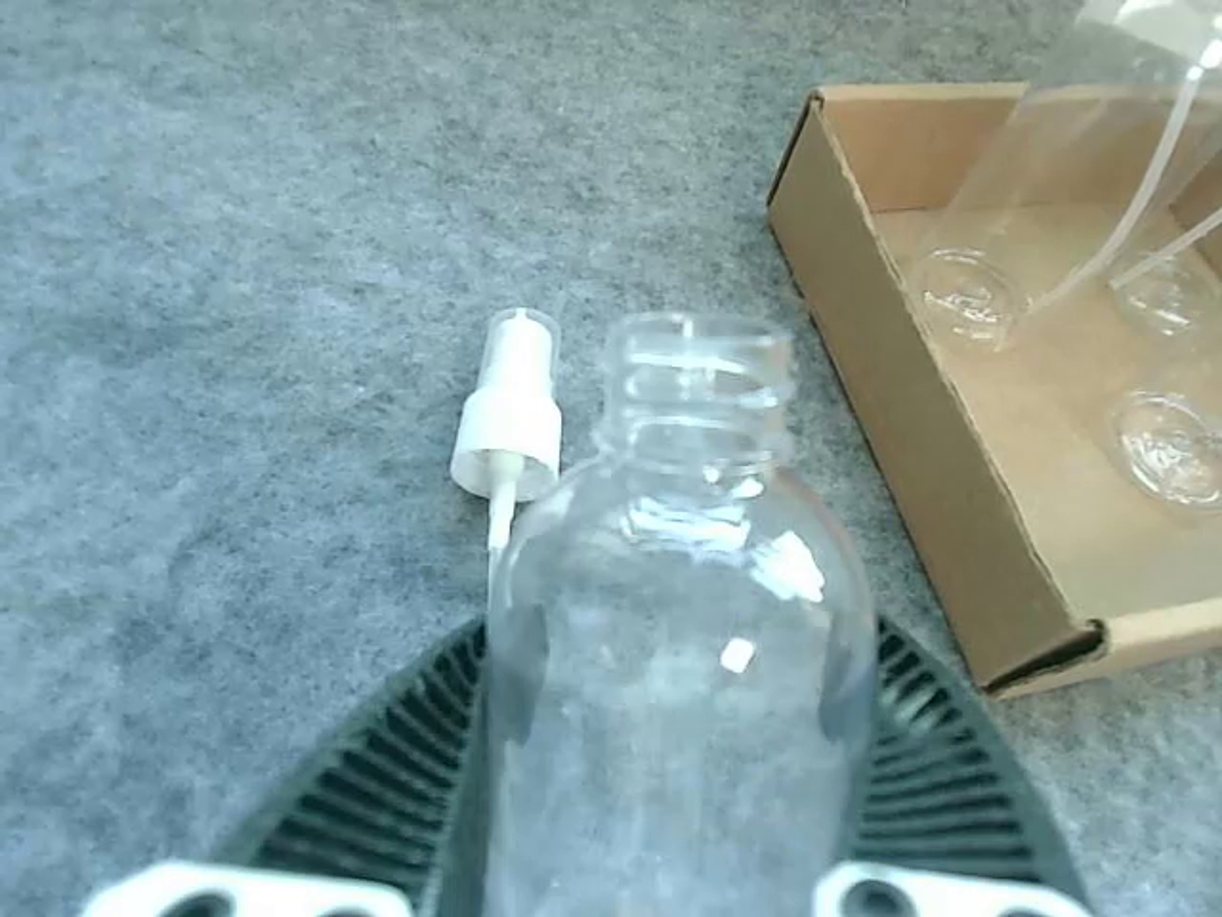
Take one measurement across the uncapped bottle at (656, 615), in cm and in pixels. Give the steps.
True span ~ 5.1 cm
Opposite edges: (495, 612), (875, 620)
Apparent span = sqrt((875 - 495)**2 + (620 - 612)**2) = 380 px
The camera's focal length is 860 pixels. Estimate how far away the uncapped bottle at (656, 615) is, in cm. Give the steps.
Distance = focal length * true span / apparent span = 860 * 5.1 / 380 = 11.5 cm
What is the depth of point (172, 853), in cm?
14.6
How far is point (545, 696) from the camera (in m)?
0.11
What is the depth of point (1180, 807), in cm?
18.6
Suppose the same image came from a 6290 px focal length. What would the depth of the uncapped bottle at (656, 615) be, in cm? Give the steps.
Distance = focal length * true span / apparent span = 6290 * 5.1 / 380 = 84.4 cm
